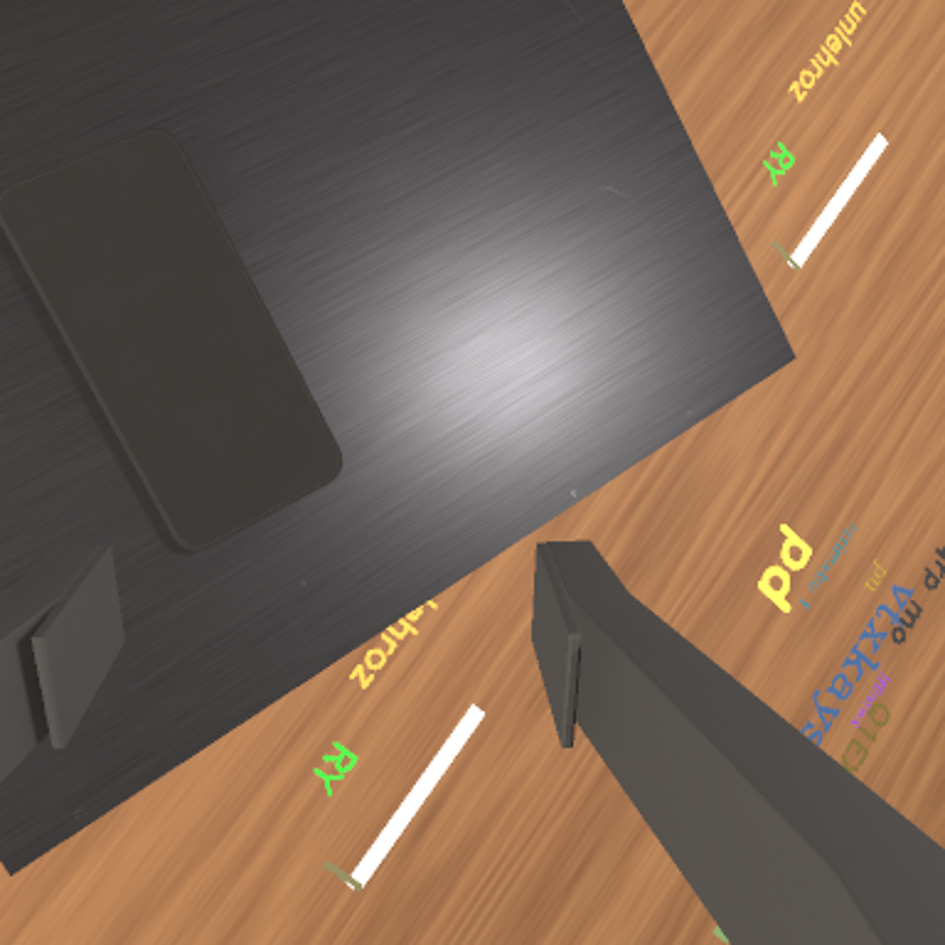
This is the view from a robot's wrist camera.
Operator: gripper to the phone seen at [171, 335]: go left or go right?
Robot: left
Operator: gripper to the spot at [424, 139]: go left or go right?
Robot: right
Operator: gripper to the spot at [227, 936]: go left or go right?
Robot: left
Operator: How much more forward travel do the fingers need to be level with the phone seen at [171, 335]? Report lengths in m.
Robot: about 0.159 metres
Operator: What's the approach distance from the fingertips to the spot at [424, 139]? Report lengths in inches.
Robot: about 8.8 inches
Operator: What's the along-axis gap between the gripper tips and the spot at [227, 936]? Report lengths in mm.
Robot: about 90 millimetres
